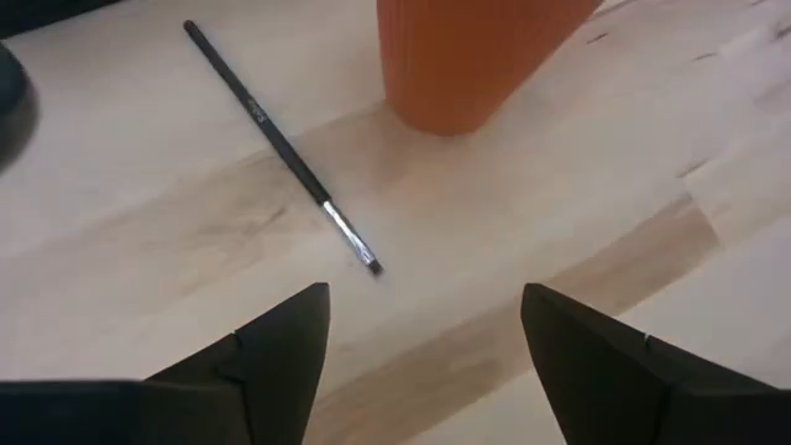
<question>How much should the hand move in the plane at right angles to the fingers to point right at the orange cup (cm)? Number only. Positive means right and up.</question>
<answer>[0.9, 6.4]</answer>
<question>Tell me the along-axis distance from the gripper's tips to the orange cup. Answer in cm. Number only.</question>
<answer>2.5</answer>
